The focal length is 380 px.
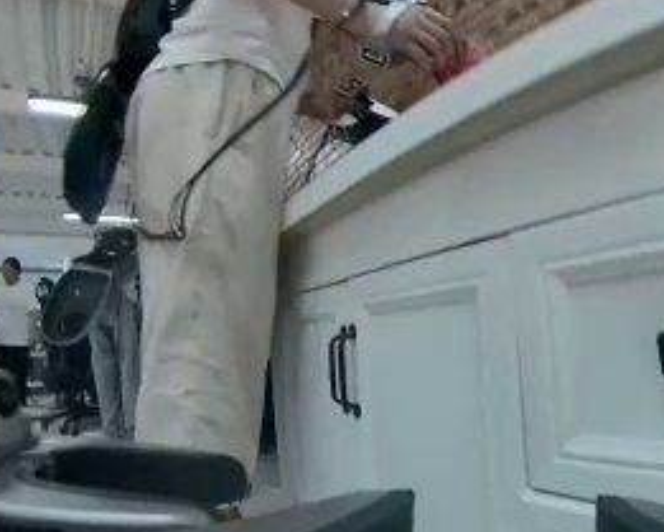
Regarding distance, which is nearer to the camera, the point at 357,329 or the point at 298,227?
the point at 357,329

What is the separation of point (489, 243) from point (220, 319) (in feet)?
1.302

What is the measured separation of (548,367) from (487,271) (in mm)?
103

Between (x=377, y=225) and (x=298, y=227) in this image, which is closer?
(x=377, y=225)

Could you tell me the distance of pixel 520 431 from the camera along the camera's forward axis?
0.270m

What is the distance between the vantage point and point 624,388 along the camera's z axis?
19.4 centimetres

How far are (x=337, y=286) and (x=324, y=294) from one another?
1.73 inches

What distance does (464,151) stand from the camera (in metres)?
0.356

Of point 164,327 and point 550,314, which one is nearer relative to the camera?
point 550,314

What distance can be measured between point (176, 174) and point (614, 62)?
22.05 inches

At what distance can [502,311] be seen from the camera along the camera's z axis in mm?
298

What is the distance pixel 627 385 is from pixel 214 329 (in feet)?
1.676

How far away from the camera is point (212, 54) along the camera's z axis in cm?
60.4

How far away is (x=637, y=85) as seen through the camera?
0.196 m

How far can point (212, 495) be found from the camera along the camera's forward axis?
0.192 m

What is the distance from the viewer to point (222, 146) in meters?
0.594

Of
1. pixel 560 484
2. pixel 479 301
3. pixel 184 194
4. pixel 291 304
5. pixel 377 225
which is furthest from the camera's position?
pixel 291 304

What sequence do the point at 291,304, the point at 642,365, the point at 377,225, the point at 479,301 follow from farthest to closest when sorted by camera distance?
the point at 291,304
the point at 377,225
the point at 479,301
the point at 642,365

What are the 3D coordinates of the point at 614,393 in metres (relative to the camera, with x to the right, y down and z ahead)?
(0.184, 0.086, 0.200)

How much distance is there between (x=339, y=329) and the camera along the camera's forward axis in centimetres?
56.4

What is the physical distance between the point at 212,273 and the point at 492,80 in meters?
0.439

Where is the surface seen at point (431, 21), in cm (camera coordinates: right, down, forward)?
(12.3, -37.7, 53.9)

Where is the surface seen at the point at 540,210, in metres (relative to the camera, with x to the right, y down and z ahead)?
(0.158, -0.048, 0.270)
